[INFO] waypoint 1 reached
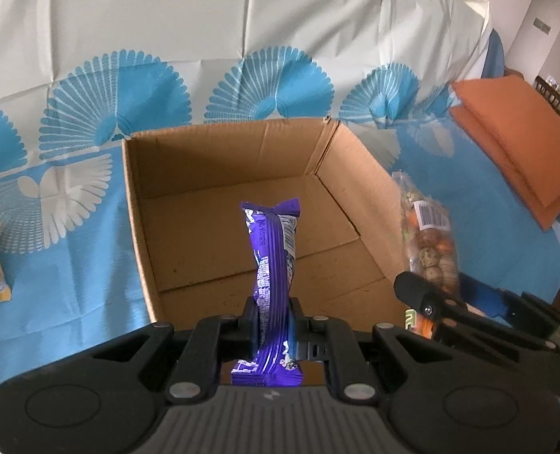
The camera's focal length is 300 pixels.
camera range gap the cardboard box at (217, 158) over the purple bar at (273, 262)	218 mm.
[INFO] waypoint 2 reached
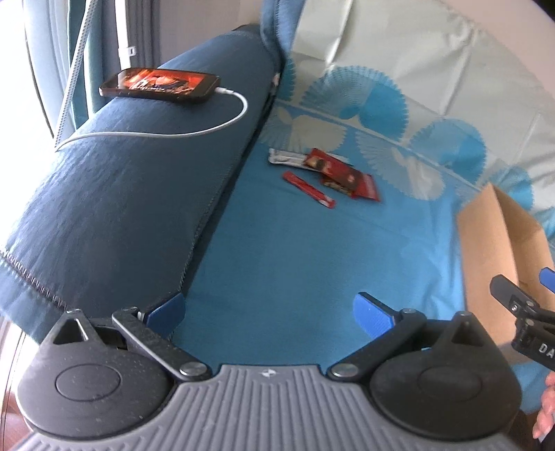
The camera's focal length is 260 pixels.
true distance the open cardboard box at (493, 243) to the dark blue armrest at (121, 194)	600 mm.
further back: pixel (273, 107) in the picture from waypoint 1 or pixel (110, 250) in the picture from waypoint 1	Pixel (273, 107) in the picture from waypoint 1.
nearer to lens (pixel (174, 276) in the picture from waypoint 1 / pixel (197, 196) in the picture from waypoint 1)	Pixel (174, 276) in the picture from waypoint 1.
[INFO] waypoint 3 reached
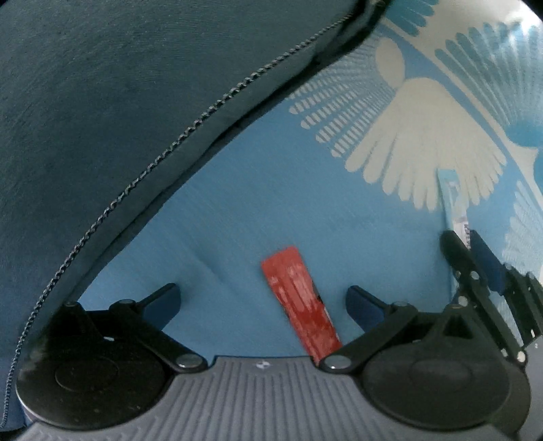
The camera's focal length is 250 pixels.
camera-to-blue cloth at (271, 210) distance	171 mm.
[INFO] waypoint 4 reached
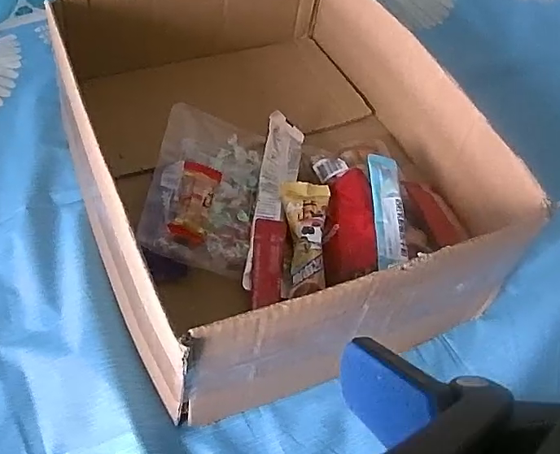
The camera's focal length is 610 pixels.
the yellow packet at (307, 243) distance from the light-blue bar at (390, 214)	67 mm.
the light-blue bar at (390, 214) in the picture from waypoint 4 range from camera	450 mm.
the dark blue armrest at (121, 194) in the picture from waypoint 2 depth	205 mm.
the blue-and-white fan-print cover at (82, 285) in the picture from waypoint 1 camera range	296 mm.
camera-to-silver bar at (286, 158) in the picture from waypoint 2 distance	489 mm.
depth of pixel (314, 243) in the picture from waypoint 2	408 mm.
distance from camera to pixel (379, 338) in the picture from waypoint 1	85 mm.
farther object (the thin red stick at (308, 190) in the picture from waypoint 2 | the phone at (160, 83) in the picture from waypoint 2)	The thin red stick.
